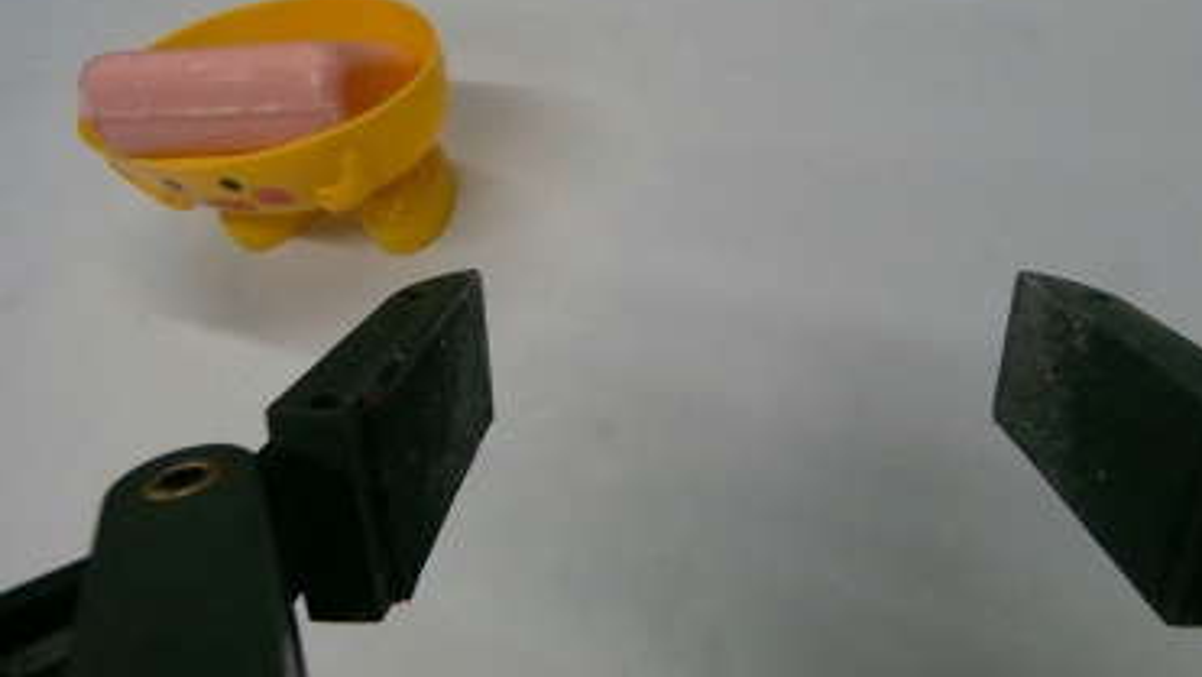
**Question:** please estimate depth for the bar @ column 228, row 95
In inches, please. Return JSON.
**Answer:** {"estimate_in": 7.3}

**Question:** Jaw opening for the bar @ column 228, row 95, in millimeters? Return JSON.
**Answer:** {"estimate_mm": 27}

